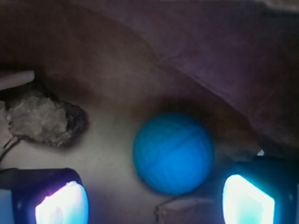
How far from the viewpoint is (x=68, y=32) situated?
0.083 meters

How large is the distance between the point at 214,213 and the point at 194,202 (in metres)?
0.015

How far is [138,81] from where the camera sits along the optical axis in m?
0.100

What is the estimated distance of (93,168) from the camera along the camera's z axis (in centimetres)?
10.3

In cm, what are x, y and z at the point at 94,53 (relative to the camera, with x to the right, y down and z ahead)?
(-2.8, -3.0, 9.1)

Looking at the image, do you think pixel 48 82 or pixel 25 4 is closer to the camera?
pixel 25 4

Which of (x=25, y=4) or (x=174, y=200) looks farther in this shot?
(x=174, y=200)

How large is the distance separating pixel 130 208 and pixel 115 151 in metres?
0.034

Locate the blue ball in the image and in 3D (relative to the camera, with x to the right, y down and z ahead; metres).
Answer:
(173, 153), at (0.011, 0.018, 0.079)

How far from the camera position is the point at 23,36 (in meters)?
0.085

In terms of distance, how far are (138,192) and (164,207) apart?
0.018 metres

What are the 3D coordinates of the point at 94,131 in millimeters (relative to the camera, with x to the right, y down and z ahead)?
(-33, 12, 109)

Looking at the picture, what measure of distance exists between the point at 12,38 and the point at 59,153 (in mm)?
66

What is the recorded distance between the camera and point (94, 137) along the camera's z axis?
0.354ft

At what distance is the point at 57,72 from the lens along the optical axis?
10.1 centimetres

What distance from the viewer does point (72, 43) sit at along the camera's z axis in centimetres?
8.7

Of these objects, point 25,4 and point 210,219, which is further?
point 210,219

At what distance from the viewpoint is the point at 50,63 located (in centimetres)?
9.7
